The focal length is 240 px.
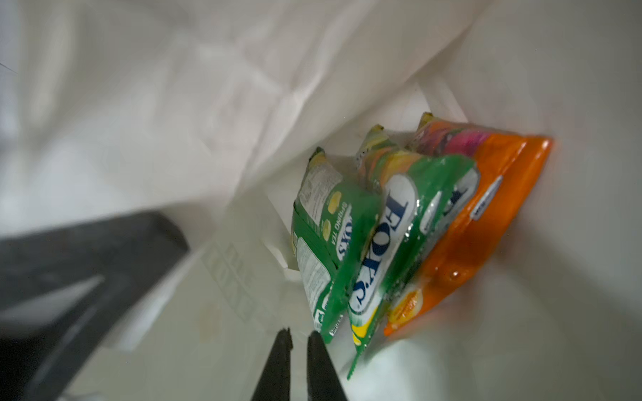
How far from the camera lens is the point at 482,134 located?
0.170 metres

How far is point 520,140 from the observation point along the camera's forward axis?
6.00 inches

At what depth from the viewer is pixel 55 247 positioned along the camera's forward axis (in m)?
0.044

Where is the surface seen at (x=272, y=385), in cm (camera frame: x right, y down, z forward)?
(-1.3, 4.7, 6.3)

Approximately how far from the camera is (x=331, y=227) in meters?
0.205

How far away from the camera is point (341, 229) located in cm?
19.1

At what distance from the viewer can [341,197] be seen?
0.197 meters

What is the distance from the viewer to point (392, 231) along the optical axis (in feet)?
0.556

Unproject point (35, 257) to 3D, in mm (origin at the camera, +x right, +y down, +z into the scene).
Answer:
(-57, 11, 42)

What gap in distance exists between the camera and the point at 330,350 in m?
0.251

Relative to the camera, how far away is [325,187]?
220 millimetres
